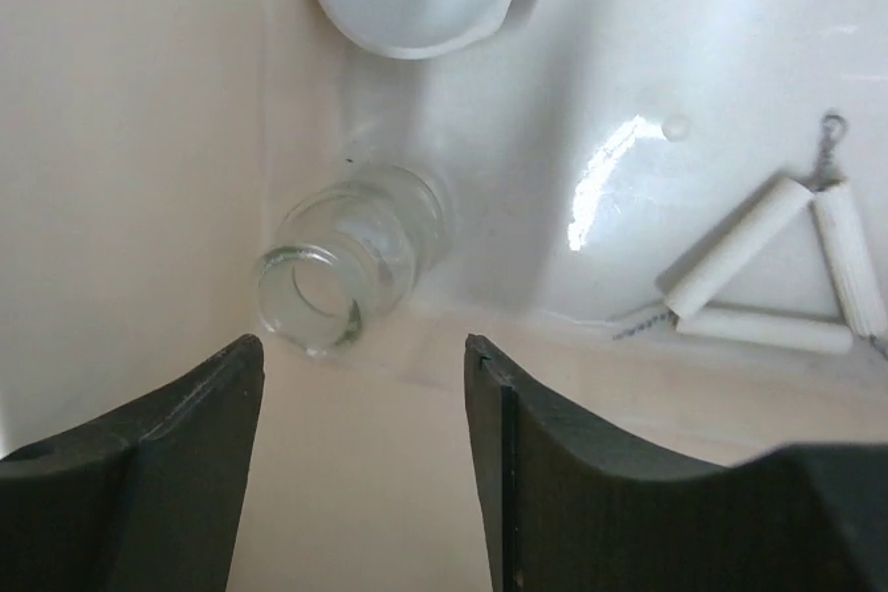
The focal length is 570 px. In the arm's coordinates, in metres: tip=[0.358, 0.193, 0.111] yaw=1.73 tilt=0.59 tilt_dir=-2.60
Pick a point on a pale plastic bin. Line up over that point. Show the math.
Pale plastic bin: pixel (94, 156)
Spot straight below the gripper: (421, 260)
Offset right in the picture: about -0.046 m
Offset up in the picture: about 0.052 m
Picture right, in the arm's axes = (cos(yaw), sin(yaw)) = (cos(1.73), sin(1.73)) = (-0.159, 0.987)
Picture up, in the arm's axes = (-sin(yaw), cos(yaw)) = (-0.987, -0.159)
Move = offset right * picture right + offset up * picture up = -0.046 * (-0.159, 0.987) + 0.052 * (-0.987, -0.159) = (-0.044, -0.054) m
Target = tip + move = (0.358, 0.193) + (-0.044, -0.054) = (0.314, 0.139) m
Length of the move = sqrt((-0.044)^2 + (-0.054)^2) = 0.070 m
Lined up before the move (within 0.02 m)? 0.070 >= 0.02, so no
